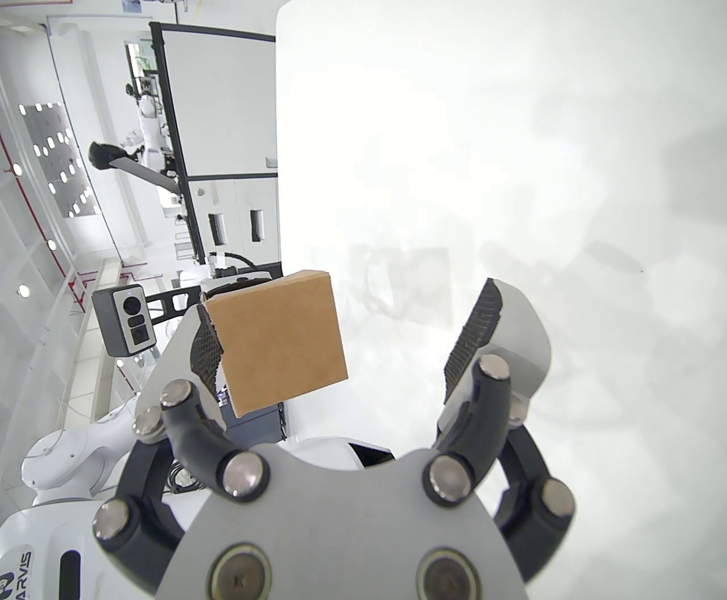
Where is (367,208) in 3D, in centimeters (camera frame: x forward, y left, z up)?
(35.0, -1.9, 10.5)

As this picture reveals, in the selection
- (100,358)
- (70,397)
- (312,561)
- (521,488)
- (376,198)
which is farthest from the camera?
(100,358)

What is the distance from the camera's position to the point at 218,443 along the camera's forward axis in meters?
0.062

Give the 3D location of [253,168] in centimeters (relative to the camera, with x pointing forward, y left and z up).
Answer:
(84.8, 31.3, 38.1)

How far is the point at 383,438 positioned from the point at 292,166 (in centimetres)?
53.8

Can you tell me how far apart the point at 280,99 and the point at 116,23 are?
634.2 cm

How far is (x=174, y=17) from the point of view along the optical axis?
3921 mm

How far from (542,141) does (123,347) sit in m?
0.376

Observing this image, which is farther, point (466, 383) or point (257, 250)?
point (257, 250)

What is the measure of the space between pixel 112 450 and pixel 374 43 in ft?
2.484

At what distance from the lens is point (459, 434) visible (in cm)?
6.3

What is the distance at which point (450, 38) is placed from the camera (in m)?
0.199

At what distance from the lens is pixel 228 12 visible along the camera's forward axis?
2.942 m

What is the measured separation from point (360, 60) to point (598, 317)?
345 millimetres

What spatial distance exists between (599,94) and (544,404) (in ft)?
0.667

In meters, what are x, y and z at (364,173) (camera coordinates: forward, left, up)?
(0.340, -0.016, 0.146)

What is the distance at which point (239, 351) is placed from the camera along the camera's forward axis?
0.173 metres

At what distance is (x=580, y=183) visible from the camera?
0.149 m

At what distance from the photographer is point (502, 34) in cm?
16.6

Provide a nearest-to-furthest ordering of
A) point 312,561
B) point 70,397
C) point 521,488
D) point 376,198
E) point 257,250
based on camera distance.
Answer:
point 312,561, point 521,488, point 376,198, point 257,250, point 70,397

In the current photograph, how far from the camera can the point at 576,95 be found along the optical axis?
14.0 cm

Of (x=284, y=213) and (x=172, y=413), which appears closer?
(x=172, y=413)

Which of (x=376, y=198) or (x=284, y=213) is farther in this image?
(x=284, y=213)
